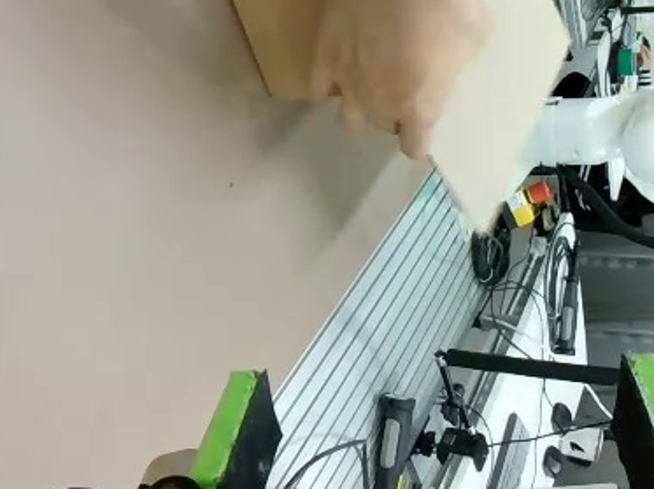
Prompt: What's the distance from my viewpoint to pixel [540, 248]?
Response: The z-distance from the camera to pixel [540, 248] is 127.3 centimeters.

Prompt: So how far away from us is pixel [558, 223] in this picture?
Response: Along the camera's viewing axis, pixel [558, 223] is 130.8 centimeters out.

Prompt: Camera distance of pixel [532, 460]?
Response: From the lens, pixel [532, 460] is about 125.5 centimeters away.

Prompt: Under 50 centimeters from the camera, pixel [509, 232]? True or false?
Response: False

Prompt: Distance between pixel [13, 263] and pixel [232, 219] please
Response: Measured in 3D, the distance from pixel [13, 263] to pixel [232, 219] is 16.5 centimeters.

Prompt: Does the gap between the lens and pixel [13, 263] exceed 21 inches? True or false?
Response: False

